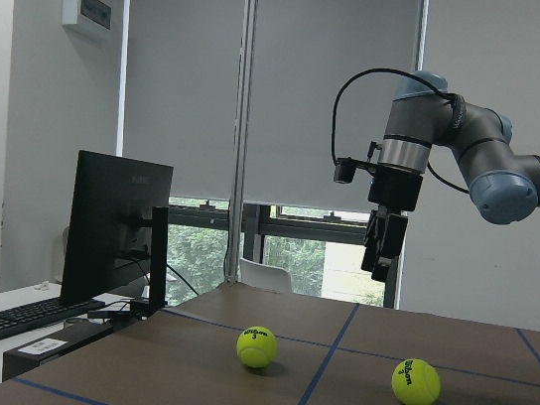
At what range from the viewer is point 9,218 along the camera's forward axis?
214.4 cm

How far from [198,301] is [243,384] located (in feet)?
1.565

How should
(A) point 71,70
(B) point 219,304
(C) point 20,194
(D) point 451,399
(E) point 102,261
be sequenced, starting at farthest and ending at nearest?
1. (A) point 71,70
2. (C) point 20,194
3. (B) point 219,304
4. (E) point 102,261
5. (D) point 451,399

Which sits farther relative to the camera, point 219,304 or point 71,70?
point 71,70

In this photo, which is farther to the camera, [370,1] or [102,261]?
[370,1]

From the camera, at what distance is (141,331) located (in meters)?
0.901

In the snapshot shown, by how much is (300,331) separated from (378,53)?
1.865m

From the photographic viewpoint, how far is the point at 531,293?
2.201 meters

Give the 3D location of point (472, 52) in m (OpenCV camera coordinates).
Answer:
(0.984, -0.729, 2.267)

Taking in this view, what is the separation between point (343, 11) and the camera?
2486 mm

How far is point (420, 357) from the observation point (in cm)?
89.2

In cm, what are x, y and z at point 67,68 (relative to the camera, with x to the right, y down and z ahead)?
(-105.5, -69.4, 240.0)

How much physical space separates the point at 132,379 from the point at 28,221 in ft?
6.060

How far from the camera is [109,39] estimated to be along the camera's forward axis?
268.6 centimetres

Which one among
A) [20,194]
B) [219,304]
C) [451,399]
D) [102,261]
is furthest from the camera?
[20,194]

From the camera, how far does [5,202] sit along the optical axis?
6.953ft

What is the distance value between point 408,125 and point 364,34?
76.47 inches

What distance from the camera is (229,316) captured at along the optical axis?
3.460ft

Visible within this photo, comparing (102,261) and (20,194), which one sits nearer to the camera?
(102,261)

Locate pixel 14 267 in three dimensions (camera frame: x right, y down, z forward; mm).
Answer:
(-1229, 313, 2189)

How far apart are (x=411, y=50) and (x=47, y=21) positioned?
5.978 ft

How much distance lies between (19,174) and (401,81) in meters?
2.014

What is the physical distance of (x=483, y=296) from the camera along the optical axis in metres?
2.258
